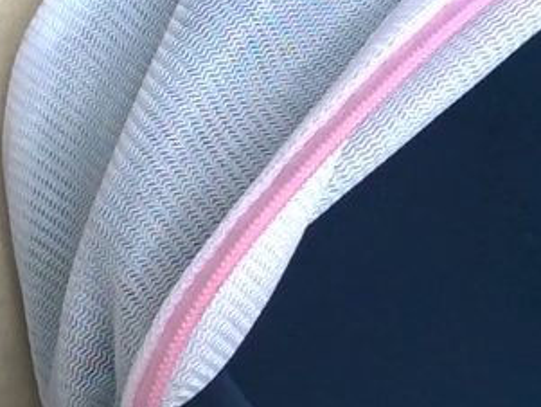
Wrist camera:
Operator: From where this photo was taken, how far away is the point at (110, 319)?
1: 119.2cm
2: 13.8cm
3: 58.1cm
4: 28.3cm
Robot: 2
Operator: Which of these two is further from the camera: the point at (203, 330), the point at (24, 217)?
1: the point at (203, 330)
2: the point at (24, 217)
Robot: 2
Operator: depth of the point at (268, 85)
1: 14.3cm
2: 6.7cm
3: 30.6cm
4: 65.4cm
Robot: 1
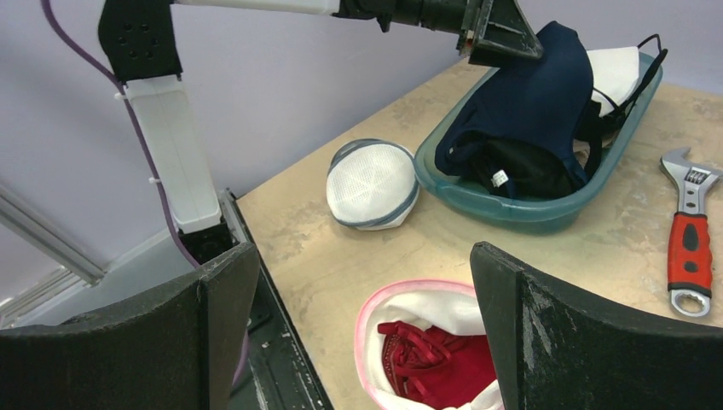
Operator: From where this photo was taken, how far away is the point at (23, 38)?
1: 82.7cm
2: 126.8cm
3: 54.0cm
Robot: 3
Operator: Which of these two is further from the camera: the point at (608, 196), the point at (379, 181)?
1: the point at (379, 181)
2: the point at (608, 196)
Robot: 1
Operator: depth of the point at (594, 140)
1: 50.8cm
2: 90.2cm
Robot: 1
